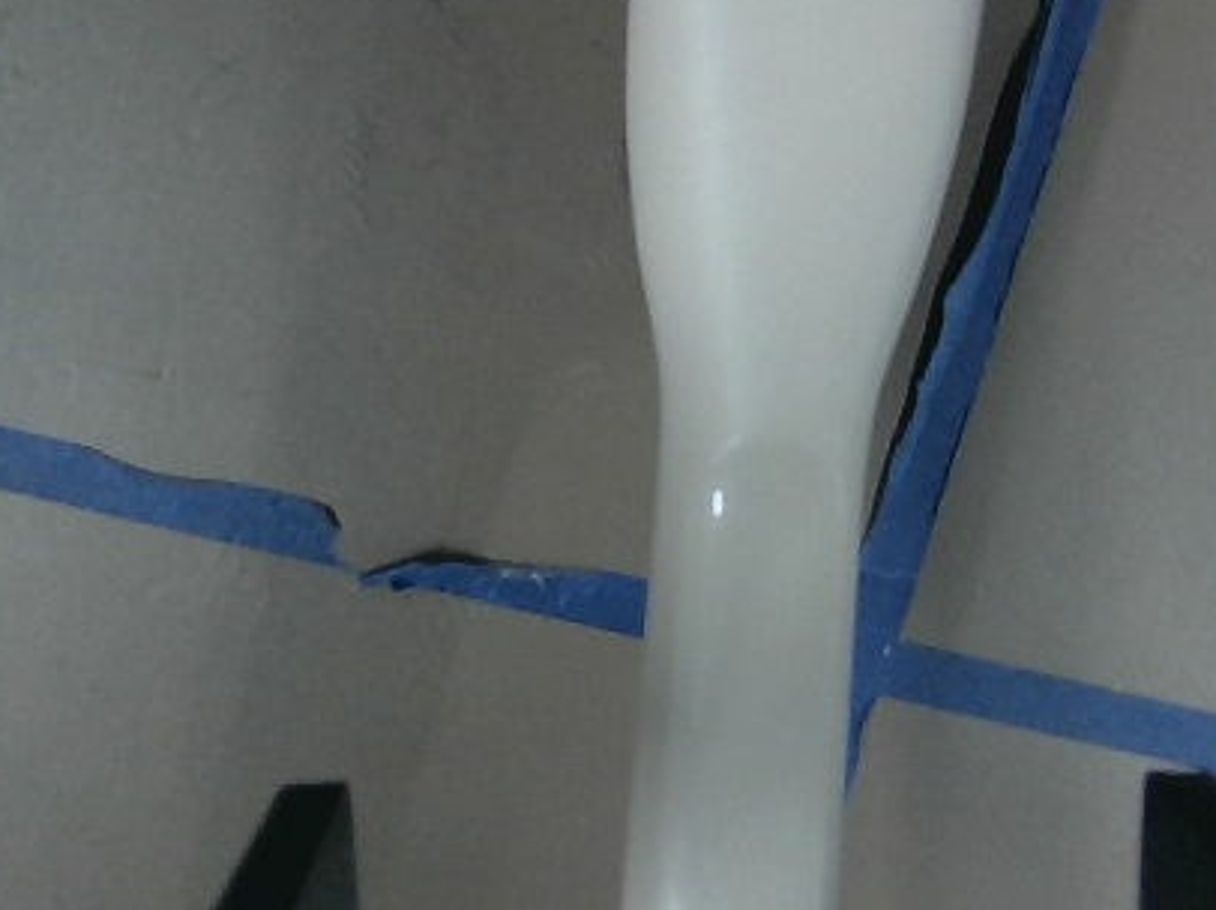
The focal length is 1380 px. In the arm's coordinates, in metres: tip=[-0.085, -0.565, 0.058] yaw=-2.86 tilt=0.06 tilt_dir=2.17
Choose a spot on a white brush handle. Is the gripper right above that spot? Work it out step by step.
White brush handle: at (828, 196)
Where the gripper would land: (743, 825)
Gap right in the picture ≈ 0.009 m
Gap up in the picture ≈ 0.072 m
Picture right, in the arm's axes = (cos(yaw), sin(yaw)) = (cos(-2.86), sin(-2.86)) = (-0.961, -0.278)
Picture up, in the arm's axes = (-sin(yaw), cos(yaw)) = (0.278, -0.961)
Move = gap right × picture right + gap up × picture up = 0.009 × (-0.961, -0.278) + 0.072 × (0.278, -0.961) = (0.011, -0.072) m
Target = tip + move = (-0.085, -0.565) + (0.011, -0.072) = (-0.074, -0.637) m
Length of the move = √(0.011² + (-0.072)²) = 0.073 m
Lined up (within 0.02 m)? 0.073 ≥ 0.02, so no
